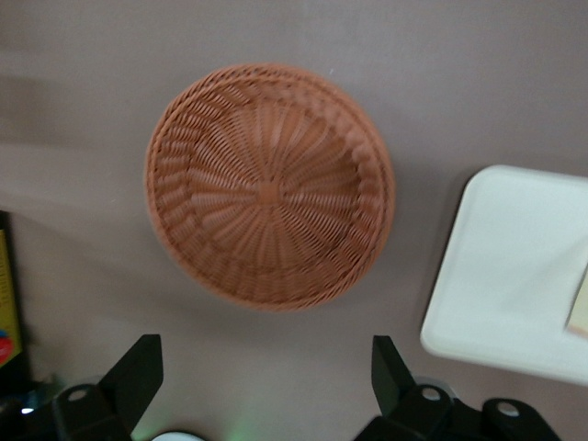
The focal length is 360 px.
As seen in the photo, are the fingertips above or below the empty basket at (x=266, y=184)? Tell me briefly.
In the photo, the fingertips are below the empty basket at (x=266, y=184).
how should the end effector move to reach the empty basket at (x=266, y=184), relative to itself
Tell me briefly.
Approximately 0.023m to the left, 0.056m up and 0.295m forward.
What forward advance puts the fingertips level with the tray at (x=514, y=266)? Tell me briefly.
About 0.278m.
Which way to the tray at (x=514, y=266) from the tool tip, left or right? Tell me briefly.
Right!
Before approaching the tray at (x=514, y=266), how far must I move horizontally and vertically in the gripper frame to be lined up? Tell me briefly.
Move the gripper 0.289m to the right and 0.047m down.
